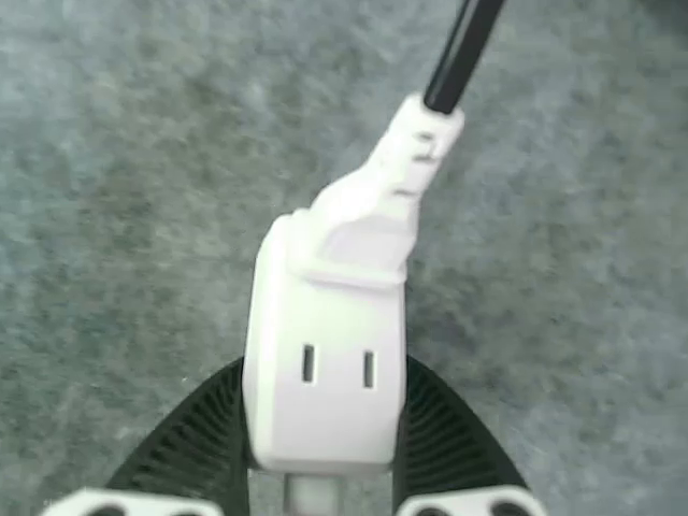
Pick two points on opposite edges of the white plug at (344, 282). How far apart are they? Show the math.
Actual size ~ 3.4 cm
Edges: (256, 264), (403, 295)
Size in the image = sqrt((403 - 256)**2 + (295 - 264)**2) = 150 px
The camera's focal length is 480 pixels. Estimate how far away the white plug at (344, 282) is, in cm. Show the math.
Distance from the camera = focal length * actual size / size in the image = 480 * 3.4 / 150 = 10.9 cm
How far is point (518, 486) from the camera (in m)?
0.077
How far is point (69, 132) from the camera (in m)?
0.125
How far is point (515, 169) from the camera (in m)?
0.120
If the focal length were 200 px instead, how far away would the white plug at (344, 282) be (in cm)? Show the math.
Distance from the camera = focal length * actual size / size in the image = 200 * 3.4 / 150 = 4.5 cm
